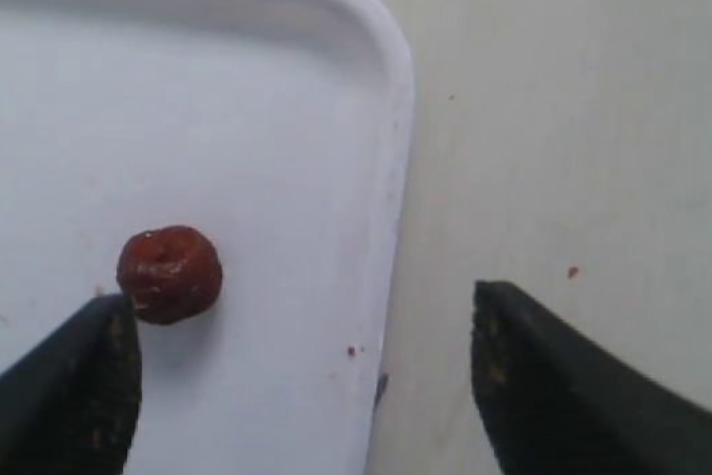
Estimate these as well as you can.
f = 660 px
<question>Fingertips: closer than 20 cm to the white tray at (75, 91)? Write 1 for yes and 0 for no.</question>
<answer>1</answer>
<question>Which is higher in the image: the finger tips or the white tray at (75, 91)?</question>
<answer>the white tray at (75, 91)</answer>
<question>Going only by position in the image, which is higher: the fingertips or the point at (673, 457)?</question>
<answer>the fingertips</answer>
